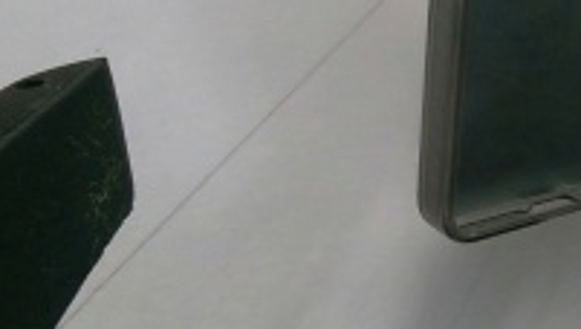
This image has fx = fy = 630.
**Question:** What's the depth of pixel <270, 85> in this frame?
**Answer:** about 23.7cm

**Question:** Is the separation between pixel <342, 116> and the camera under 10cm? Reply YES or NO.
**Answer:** NO

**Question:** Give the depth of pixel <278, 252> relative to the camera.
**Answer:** about 20.3cm

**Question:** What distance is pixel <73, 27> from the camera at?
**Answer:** about 23.9cm

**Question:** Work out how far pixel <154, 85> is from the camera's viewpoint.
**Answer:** about 23.1cm

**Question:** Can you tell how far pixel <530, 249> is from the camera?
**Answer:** about 21.2cm

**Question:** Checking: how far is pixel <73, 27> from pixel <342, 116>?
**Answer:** about 10.2cm

